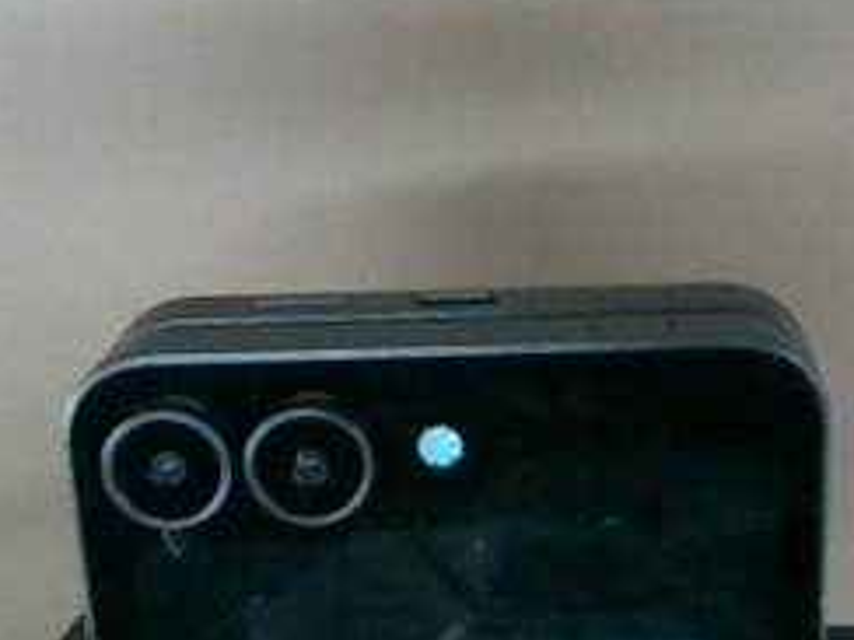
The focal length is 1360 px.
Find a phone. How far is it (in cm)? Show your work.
Pixel: (453, 564)
Endpoints: (92, 633), (820, 633)
Size in the image = 820 − 92 = 728 px
Real size ≈ 7.2 cm
Distance from the camera = focal length × real size ÷ size in the image = 1360 × 7.2 ÷ 728 = 13.5 cm
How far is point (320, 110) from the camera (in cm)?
25.5
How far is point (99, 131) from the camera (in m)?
0.25
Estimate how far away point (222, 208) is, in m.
0.26
